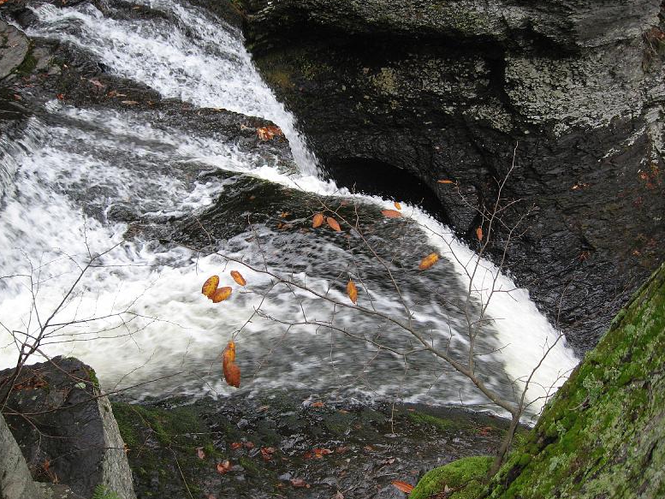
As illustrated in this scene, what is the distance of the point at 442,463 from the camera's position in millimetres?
3651

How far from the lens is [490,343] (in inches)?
219

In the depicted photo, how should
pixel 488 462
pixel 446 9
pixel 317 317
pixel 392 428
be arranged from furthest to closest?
pixel 446 9 → pixel 317 317 → pixel 392 428 → pixel 488 462

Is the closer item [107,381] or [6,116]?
[107,381]

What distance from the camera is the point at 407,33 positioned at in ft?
23.2

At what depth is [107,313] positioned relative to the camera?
16.6 feet

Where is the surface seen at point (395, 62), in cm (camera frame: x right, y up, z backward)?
(85, 250, -750)

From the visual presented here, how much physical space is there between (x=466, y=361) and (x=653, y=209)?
4.14 m

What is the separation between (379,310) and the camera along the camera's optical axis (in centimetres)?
542

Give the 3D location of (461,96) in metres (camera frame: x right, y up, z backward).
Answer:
(1.68, 2.00, -7.29)

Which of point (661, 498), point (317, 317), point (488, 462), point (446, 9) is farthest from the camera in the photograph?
point (446, 9)

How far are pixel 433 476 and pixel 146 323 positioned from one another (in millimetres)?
2914

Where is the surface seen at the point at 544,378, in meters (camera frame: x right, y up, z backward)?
(2.17, -1.32, -5.72)

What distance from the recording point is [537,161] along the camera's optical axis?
710 centimetres

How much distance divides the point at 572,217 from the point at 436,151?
77.5 inches

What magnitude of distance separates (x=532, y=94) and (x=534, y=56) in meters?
0.45

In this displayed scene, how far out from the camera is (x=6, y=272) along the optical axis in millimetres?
5115

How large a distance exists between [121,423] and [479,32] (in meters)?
5.74

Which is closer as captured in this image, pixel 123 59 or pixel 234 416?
pixel 234 416

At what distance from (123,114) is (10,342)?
3364 millimetres

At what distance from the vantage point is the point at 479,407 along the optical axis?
4581 millimetres

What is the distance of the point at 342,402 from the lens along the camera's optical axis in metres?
4.31

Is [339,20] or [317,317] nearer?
[317,317]
